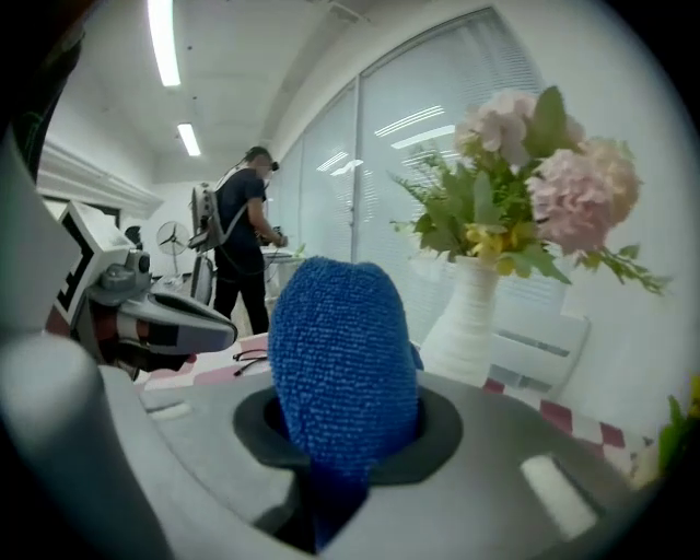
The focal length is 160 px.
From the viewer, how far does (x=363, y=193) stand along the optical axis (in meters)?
0.935

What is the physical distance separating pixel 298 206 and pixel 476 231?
1924mm

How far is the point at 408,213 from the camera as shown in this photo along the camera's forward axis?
72.0 centimetres

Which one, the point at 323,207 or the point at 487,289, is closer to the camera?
the point at 487,289

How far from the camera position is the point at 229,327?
0.422 feet

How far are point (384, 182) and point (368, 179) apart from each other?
0.140 meters

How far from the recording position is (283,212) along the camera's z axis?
2125mm

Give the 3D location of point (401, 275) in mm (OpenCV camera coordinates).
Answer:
(248, -23, 793)

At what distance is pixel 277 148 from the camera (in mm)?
2245

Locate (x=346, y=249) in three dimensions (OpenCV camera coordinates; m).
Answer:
(-0.039, -0.206, 1.119)

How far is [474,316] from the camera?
0.504 ft

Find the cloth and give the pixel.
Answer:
[341, 356]

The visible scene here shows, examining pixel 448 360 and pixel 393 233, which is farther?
pixel 393 233

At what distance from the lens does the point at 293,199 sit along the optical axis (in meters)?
1.811

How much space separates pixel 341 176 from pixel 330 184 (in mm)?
150

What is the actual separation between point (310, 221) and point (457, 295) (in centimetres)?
155.4

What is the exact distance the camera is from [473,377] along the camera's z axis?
0.475ft

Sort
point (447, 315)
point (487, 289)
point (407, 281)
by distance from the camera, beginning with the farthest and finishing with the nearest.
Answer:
point (407, 281) → point (447, 315) → point (487, 289)
